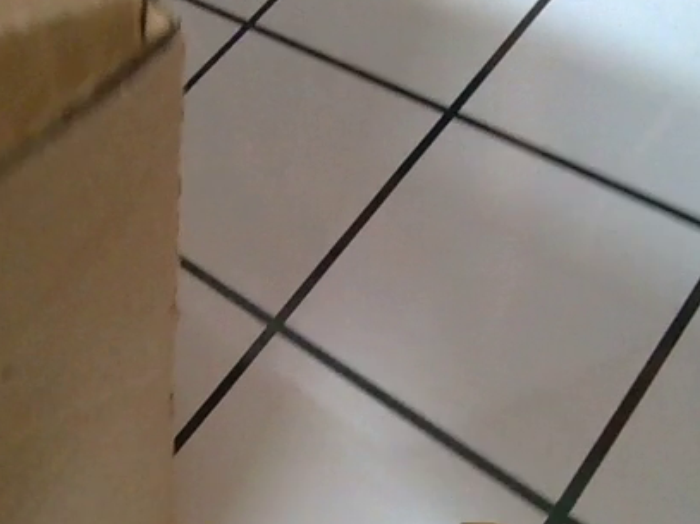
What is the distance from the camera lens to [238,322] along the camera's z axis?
0.719ft

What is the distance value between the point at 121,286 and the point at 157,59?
0.112 ft

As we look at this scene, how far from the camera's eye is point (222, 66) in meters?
0.280

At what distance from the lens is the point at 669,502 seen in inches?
6.84

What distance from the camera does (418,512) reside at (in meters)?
0.181

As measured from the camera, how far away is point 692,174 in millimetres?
222

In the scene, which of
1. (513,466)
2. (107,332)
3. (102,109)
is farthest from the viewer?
(513,466)

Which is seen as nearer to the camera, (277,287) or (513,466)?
(513,466)

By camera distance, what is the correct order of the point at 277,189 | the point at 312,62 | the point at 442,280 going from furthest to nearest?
the point at 312,62, the point at 277,189, the point at 442,280

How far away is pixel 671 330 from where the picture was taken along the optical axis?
197 millimetres

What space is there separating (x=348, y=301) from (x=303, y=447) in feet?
0.160

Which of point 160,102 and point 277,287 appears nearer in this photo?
point 160,102

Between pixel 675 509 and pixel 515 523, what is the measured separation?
40mm

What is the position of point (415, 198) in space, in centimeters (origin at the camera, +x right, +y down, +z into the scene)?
(2.2, -2.1, 23.3)

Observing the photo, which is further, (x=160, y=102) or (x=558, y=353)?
(x=558, y=353)

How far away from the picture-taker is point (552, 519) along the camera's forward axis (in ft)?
0.577

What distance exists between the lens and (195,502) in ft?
0.627

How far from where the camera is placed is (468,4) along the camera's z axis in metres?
0.275

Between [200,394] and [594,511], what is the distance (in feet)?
0.386

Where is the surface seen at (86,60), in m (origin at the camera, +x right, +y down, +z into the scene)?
(-0.028, -0.022, 0.073)

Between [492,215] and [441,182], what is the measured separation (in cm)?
2.2

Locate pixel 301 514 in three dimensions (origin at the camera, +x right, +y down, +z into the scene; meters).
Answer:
(-0.014, 0.071, 0.185)

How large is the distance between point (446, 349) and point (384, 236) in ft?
0.149
